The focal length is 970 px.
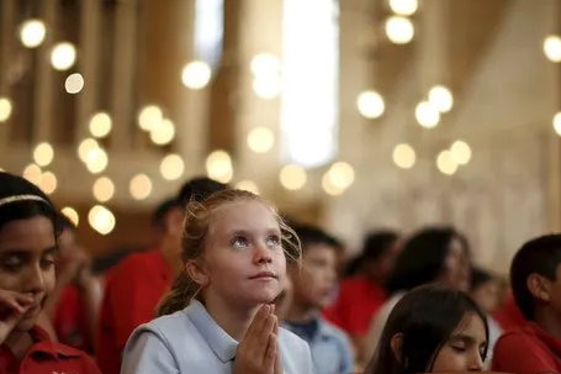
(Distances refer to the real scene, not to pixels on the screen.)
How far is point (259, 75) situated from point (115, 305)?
6.23 meters

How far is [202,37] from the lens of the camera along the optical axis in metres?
19.5

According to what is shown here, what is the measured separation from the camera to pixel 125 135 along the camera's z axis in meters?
18.1

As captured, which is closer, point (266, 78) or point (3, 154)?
point (266, 78)

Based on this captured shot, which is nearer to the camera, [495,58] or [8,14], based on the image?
[495,58]

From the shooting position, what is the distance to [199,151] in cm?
1842

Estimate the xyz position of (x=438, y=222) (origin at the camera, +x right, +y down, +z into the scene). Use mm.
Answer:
(2348, 532, 14457)

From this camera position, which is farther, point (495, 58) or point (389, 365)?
point (495, 58)

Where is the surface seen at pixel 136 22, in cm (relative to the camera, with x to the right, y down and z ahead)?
(-278, -316, 1876)

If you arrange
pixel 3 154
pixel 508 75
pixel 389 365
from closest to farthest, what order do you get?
pixel 389 365 → pixel 508 75 → pixel 3 154

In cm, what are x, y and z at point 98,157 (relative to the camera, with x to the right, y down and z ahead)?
(-240, -39, 1277)

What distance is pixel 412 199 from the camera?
15.2 m

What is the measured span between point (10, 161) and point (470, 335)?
581 inches

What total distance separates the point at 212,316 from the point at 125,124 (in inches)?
621

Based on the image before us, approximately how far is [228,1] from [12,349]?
17.5m

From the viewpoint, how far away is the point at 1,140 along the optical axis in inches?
669

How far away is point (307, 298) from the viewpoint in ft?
16.0

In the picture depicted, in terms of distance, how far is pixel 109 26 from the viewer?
18708 mm

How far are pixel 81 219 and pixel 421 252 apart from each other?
12678mm

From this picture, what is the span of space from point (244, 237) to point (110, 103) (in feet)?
52.9

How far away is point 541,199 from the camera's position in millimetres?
12259

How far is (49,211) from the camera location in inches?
106

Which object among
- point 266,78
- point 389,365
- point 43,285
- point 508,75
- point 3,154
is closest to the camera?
point 43,285
